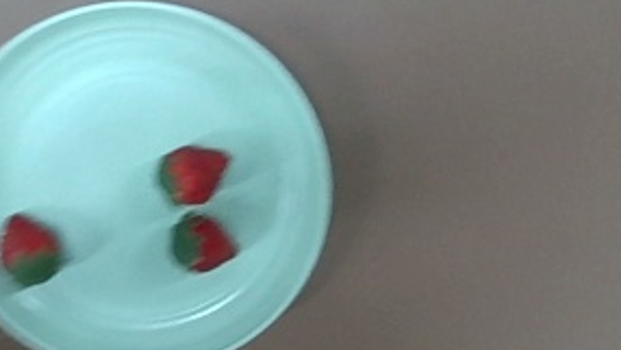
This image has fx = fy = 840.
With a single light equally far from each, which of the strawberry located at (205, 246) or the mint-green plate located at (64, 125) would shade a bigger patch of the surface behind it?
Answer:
the mint-green plate
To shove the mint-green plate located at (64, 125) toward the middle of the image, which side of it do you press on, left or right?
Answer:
left
